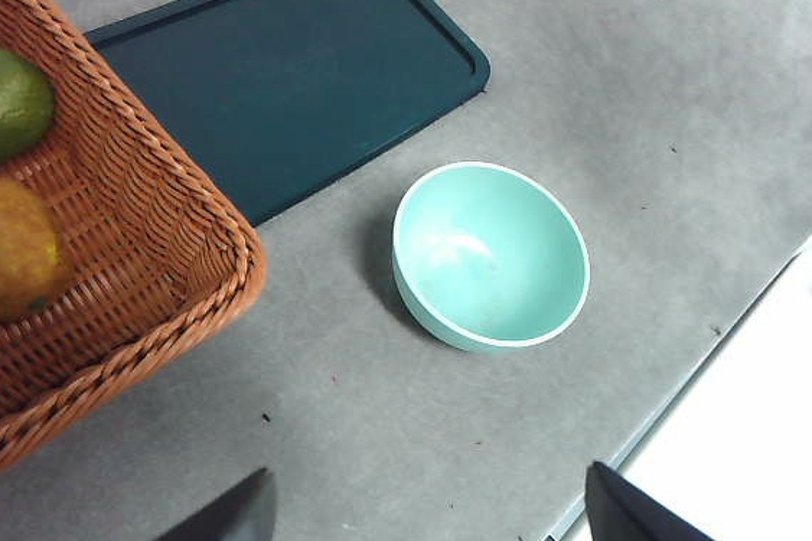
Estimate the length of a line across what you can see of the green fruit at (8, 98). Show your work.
True span ≈ 5.4 cm
Edge pixels: (8, 49), (8, 159)
Apparent span = 159 - 49 = 110 px
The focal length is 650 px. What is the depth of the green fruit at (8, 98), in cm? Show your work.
Distance = focal length · true span / apparent span = 650 · 5.4 / 110 = 31.9 cm
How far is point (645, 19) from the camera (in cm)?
59.8
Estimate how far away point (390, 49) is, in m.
0.484
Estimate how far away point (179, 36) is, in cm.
43.2
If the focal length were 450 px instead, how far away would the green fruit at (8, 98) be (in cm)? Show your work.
Distance = focal length · true span / apparent span = 450 · 5.4 / 110 = 22.1 cm
